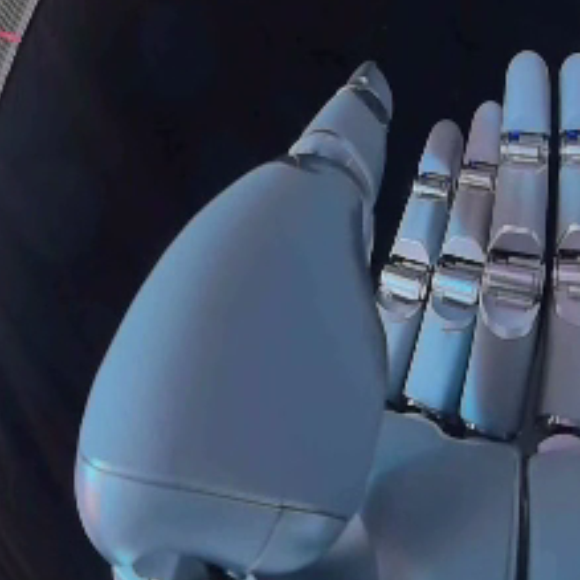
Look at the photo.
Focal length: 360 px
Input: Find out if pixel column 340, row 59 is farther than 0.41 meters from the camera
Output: yes
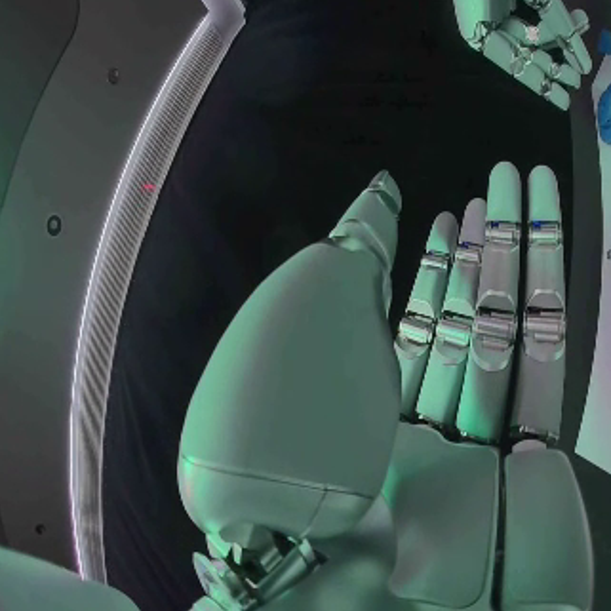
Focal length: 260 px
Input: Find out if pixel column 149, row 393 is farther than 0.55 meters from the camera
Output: yes
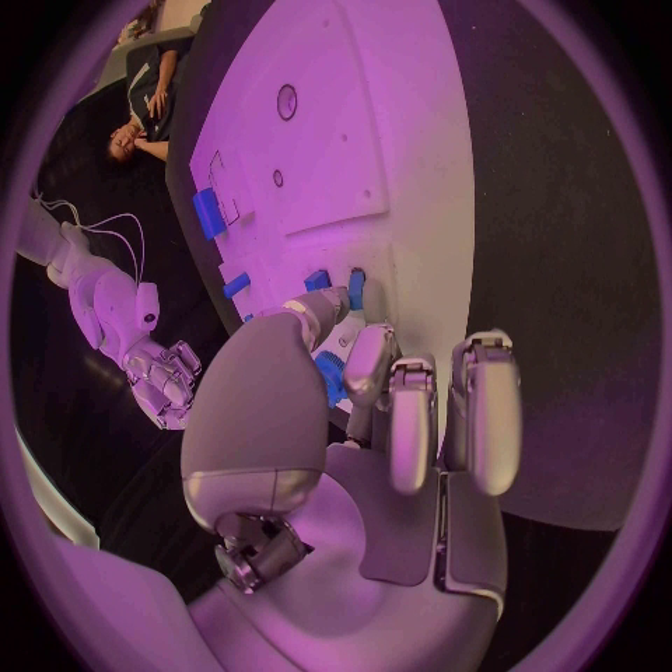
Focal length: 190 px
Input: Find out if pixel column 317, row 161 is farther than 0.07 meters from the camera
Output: yes
